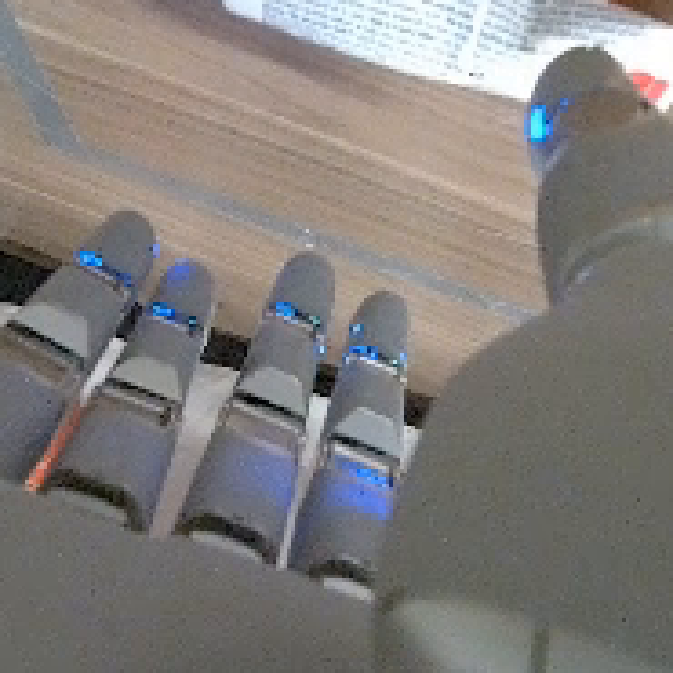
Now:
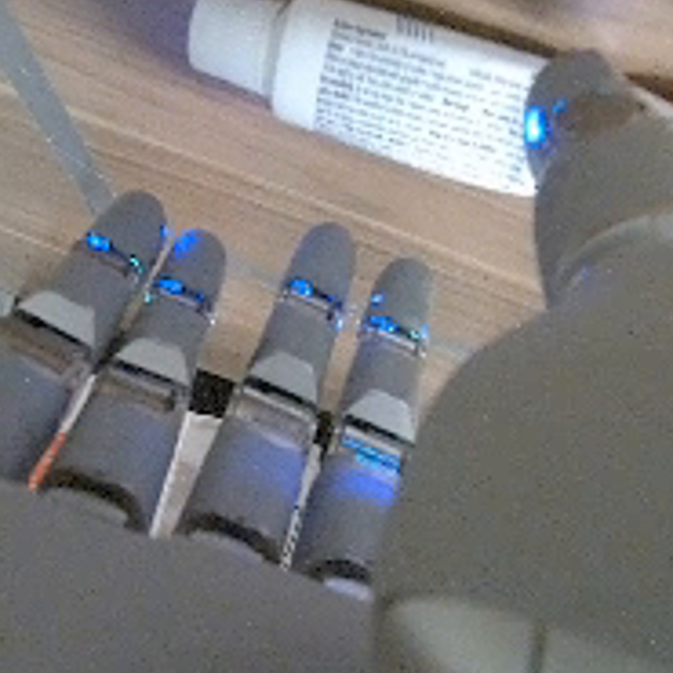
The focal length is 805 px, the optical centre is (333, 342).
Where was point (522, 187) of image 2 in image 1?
[460, 78]
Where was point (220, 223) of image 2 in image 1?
[173, 144]
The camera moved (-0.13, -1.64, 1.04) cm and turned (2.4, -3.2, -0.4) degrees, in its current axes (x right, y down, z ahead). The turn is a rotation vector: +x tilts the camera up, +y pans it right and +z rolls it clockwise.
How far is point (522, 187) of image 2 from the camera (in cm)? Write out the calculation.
In image 1: (460, 78)
Lens distortion: small, but non-square pixels can throw off triangulation
Depth by eye ≈ 16.0 cm
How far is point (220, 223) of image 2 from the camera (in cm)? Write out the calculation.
In image 1: (173, 144)
Lens distortion: small, but non-square pixels can throw off triangulation
Depth by eye ≈ 30.9 cm
